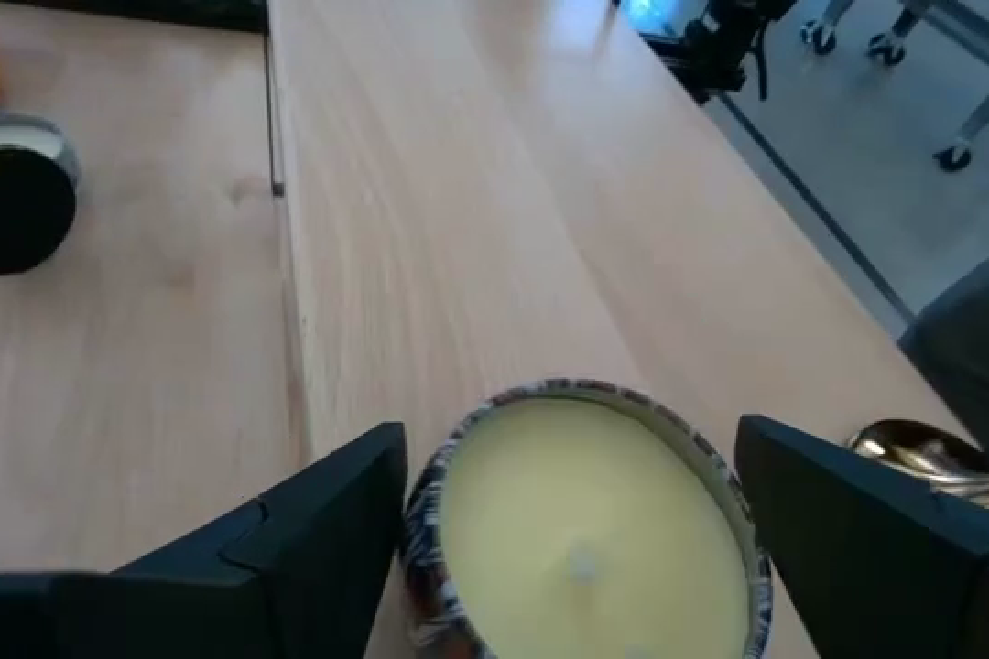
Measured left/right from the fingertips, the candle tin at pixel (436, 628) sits 2.0 centimetres left.
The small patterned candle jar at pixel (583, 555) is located 2.3 centimetres from the end effector's fingertips.
